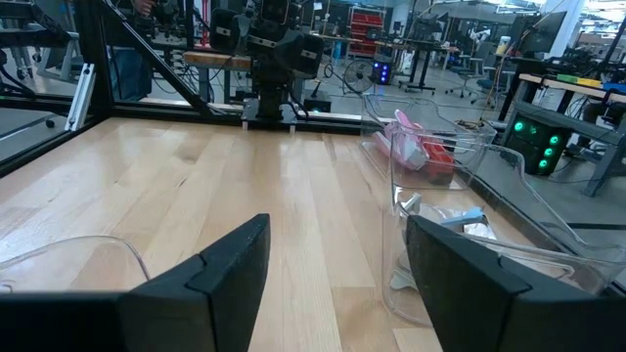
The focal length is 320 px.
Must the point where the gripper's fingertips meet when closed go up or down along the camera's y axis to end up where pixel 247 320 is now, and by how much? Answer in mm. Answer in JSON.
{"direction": "down", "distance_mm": 19}

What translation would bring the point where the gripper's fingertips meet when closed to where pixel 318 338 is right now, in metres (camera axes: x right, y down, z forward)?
(-0.005, 0.114, 0.146)

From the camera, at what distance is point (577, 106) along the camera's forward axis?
3283 mm

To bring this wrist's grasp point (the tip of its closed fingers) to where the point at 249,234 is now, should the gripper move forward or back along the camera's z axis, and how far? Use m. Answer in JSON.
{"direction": "back", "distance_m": 0.023}

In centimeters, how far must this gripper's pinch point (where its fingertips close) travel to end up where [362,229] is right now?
30.5

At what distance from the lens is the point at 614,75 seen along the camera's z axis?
270.9 centimetres

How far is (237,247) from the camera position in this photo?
7.7cm

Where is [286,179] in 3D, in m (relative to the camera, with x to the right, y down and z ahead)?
(-0.041, 0.007, 0.508)

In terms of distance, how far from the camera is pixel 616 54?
2827 mm

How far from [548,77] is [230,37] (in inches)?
144.65

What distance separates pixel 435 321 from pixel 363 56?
15.035 ft

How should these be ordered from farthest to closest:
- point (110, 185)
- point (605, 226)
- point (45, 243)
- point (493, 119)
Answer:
point (493, 119) → point (605, 226) → point (110, 185) → point (45, 243)

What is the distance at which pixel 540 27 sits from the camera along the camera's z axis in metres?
3.436

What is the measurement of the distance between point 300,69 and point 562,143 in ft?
10.694

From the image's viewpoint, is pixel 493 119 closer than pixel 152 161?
No

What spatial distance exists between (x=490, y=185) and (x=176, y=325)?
58.0cm

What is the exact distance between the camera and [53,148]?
522mm

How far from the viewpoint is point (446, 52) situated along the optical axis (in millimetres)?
4295

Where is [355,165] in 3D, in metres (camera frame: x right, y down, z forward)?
(0.082, -0.017, 0.593)

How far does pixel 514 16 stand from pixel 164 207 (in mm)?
4640

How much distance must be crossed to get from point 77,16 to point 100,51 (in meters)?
0.068

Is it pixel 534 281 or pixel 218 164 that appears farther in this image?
pixel 218 164

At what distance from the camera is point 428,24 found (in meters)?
4.166

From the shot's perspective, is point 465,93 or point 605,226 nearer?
point 605,226

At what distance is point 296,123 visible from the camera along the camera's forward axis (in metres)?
0.722

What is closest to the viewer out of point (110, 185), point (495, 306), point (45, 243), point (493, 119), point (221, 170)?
point (495, 306)

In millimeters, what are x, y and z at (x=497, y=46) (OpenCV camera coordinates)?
(2447, -1690, 4137)
